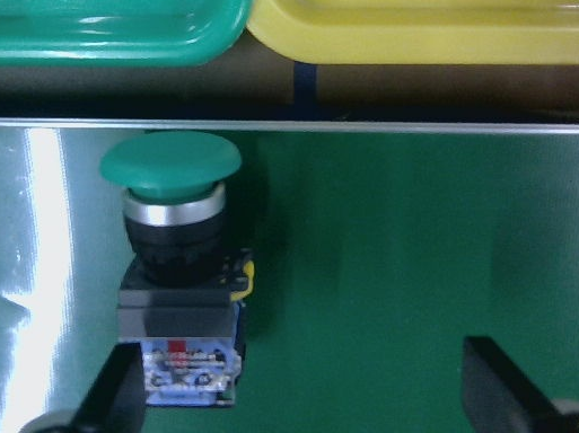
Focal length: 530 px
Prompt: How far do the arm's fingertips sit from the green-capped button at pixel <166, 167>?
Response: Close to 0.070 m.

